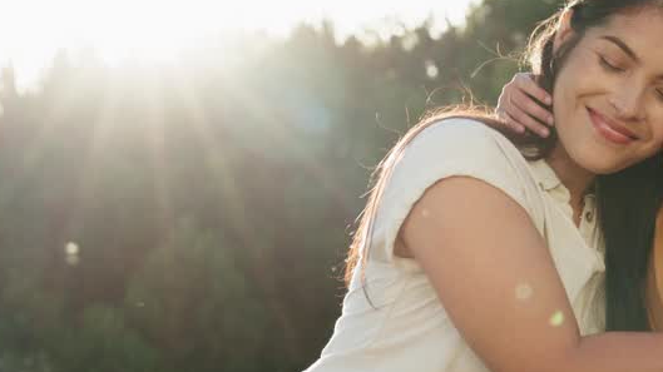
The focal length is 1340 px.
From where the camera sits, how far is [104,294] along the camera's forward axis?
2994 centimetres

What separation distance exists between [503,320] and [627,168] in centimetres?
84

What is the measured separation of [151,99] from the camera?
3105cm

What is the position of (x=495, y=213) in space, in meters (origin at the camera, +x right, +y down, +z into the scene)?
(0.39, 0.07, 3.18)

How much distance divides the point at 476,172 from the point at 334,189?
2687 centimetres

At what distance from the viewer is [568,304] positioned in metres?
3.17

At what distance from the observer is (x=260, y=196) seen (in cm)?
3016

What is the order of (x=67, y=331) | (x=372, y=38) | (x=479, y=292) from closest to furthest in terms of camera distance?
(x=479, y=292) < (x=67, y=331) < (x=372, y=38)

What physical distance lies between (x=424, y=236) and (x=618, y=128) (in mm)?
654

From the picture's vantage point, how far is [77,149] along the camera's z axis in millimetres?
30959

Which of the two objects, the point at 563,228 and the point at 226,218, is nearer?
the point at 563,228

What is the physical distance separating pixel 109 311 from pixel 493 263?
84.5 ft

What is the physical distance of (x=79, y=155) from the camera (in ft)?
101

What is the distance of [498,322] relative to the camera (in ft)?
10.2

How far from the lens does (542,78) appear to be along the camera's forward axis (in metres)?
3.77

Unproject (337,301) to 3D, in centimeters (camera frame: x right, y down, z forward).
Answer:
(14, 253, 2954)

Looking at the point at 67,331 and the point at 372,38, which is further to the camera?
the point at 372,38

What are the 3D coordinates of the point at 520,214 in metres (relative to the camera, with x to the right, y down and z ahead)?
(0.46, 0.07, 3.21)

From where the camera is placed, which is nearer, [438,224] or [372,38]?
[438,224]

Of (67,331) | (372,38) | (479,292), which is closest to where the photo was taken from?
(479,292)

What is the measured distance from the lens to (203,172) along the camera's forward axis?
30.0m

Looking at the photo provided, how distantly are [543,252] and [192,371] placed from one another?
25.5 metres

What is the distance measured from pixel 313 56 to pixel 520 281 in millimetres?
29732
